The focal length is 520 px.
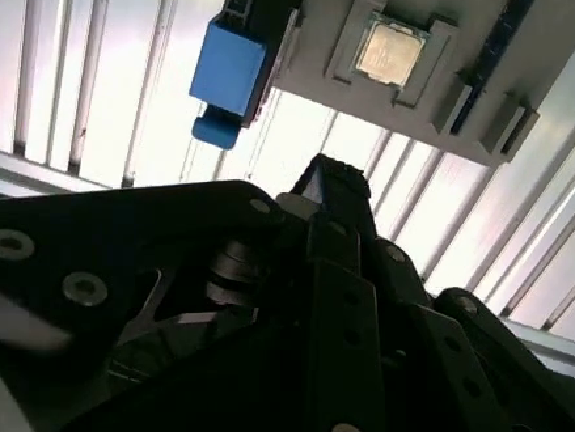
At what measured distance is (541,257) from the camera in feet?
1.310

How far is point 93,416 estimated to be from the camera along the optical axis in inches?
2.43

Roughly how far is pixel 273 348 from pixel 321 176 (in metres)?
0.079

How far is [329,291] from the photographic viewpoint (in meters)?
0.091

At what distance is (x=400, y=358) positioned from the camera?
0.097 metres

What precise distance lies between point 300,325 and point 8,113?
35.6 centimetres

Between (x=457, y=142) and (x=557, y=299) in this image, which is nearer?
(x=457, y=142)

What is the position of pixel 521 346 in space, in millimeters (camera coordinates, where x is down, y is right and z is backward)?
(28, 50, -109)

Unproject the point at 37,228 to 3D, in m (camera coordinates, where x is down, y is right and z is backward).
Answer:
(0.002, -0.038, -0.079)

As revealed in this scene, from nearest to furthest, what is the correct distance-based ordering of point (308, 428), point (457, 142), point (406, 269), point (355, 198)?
1. point (308, 428)
2. point (406, 269)
3. point (355, 198)
4. point (457, 142)

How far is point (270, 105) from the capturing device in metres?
0.352

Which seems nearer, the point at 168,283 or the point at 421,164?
the point at 168,283

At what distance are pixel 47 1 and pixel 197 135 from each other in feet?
0.684

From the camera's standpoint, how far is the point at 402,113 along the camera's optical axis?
13.25 inches

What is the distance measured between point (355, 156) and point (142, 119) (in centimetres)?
15.1

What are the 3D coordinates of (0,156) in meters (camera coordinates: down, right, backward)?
(-0.043, -0.209, -0.381)

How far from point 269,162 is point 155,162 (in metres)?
0.083

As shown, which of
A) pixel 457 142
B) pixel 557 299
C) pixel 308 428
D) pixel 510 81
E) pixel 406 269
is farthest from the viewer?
pixel 557 299

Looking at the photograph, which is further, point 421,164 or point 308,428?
point 421,164

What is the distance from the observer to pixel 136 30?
332mm

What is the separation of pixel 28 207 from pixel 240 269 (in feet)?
0.139

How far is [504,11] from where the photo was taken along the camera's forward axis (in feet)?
0.987

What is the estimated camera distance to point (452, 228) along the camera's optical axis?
1.285 ft
